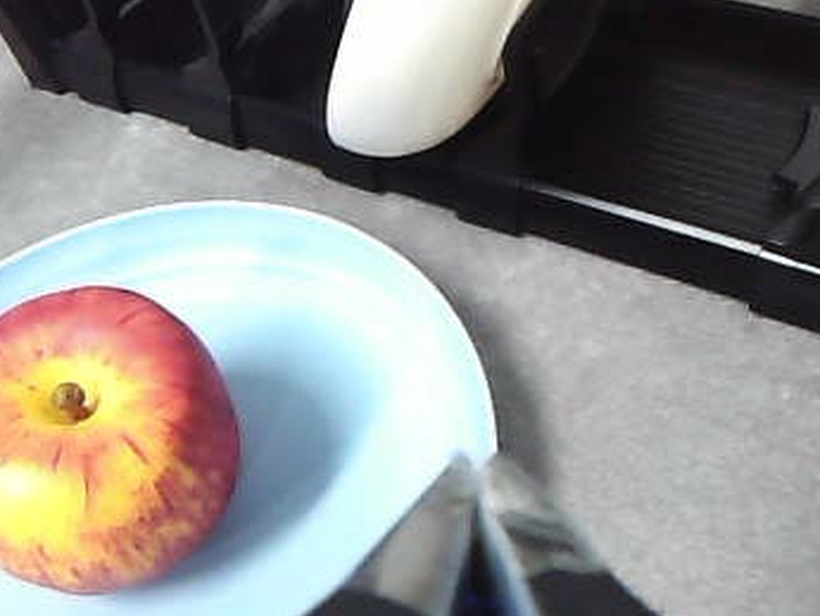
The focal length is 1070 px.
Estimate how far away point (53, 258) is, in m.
0.334
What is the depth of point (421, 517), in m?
0.112
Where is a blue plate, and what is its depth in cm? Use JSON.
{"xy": [338, 360], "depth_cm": 31.8}
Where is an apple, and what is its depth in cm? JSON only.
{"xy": [84, 436], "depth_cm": 24.4}
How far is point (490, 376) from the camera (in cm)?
31.5
